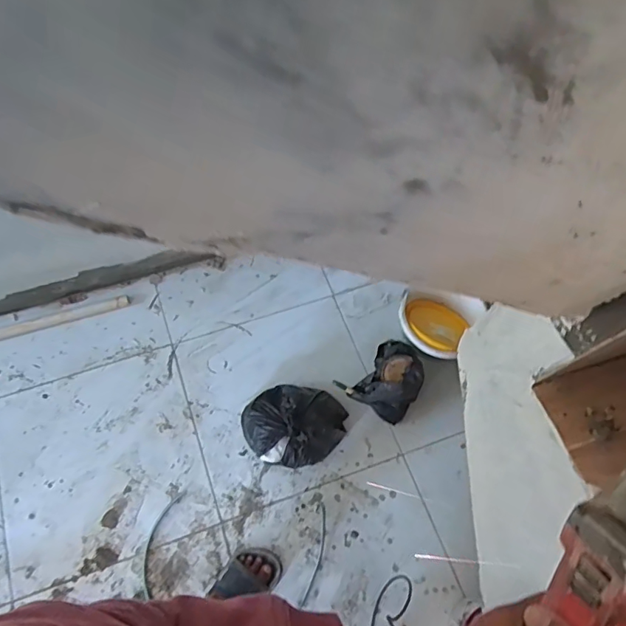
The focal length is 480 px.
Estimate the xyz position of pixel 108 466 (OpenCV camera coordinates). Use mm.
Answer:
(-524, 394, 1199)

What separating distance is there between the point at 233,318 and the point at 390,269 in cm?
126.9

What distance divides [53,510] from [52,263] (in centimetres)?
63.2

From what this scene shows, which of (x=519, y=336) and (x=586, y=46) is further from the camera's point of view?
(x=519, y=336)

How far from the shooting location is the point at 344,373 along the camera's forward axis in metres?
1.366

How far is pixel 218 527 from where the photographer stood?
117.8cm

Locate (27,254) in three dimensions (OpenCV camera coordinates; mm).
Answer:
(-729, -149, 1196)

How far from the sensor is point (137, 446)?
122.2 centimetres

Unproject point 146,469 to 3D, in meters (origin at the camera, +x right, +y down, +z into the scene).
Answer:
(-0.426, 0.402, 1.206)

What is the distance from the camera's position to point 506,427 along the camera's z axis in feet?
1.761

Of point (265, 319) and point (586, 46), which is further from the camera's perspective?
point (265, 319)

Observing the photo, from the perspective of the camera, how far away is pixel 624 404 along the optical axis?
48.5 cm

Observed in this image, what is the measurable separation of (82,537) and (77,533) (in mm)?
17

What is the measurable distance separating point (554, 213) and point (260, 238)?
114mm

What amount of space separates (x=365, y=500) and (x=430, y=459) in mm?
204

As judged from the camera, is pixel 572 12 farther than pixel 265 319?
No

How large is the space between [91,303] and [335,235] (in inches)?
55.32

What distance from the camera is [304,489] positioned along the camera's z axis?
1230mm

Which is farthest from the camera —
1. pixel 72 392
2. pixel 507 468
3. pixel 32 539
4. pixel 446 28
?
pixel 72 392

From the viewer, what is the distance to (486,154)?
0.129 metres

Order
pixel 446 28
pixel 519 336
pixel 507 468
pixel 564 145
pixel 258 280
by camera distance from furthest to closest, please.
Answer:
1. pixel 258 280
2. pixel 507 468
3. pixel 519 336
4. pixel 564 145
5. pixel 446 28

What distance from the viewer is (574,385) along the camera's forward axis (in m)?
0.489

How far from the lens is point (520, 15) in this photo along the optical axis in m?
0.090
